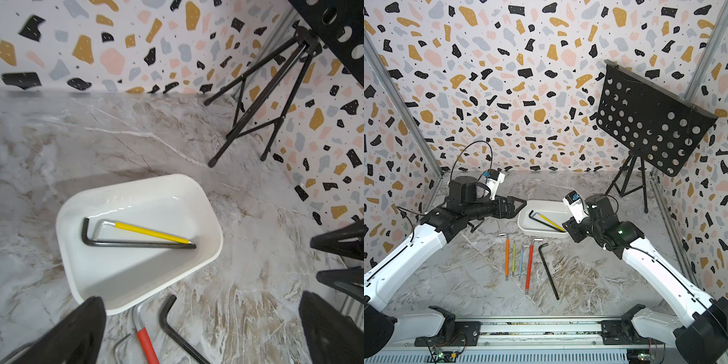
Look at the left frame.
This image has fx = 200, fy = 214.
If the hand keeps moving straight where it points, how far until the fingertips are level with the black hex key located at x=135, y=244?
20.8 cm.

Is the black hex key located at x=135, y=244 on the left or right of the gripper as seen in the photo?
Left.

